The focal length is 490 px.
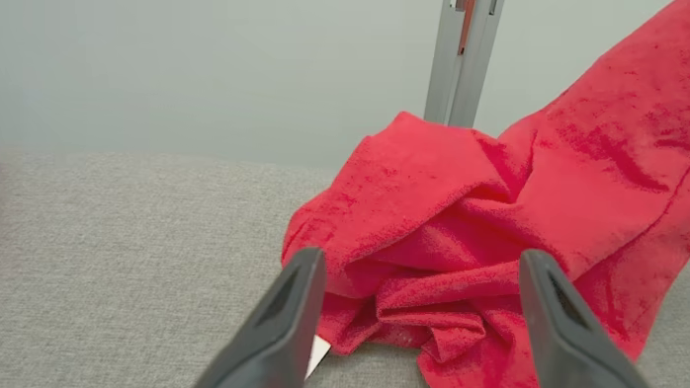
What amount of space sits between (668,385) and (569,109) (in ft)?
0.493

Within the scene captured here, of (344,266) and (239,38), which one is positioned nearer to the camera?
(344,266)

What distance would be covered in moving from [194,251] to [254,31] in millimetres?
443

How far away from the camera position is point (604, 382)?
0.067 m

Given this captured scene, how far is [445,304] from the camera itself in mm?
214

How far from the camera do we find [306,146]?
73.4cm

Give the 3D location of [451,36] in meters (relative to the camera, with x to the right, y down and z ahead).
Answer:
(0.144, -0.212, 0.659)

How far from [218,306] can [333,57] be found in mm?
489

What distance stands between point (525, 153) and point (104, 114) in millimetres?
634

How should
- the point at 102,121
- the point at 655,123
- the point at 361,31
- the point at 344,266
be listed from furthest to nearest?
the point at 102,121, the point at 361,31, the point at 655,123, the point at 344,266

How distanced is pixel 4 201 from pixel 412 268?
27.5cm

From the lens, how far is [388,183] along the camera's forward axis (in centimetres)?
20.8

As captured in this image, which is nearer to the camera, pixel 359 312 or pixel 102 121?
pixel 359 312

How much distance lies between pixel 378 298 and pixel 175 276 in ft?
0.381

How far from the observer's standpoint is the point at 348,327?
22.5 centimetres

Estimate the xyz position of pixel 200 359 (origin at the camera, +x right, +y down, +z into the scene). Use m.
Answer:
(-0.064, 0.075, 0.218)

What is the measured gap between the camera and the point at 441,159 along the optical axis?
214 millimetres

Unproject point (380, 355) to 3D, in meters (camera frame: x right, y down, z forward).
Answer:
(0.017, 0.077, 0.224)

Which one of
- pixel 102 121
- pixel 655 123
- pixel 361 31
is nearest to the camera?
pixel 655 123

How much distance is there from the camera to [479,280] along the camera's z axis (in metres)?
0.198

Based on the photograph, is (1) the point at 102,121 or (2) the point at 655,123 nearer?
(2) the point at 655,123

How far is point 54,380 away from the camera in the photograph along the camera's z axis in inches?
8.13

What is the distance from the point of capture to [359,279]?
8.41 inches
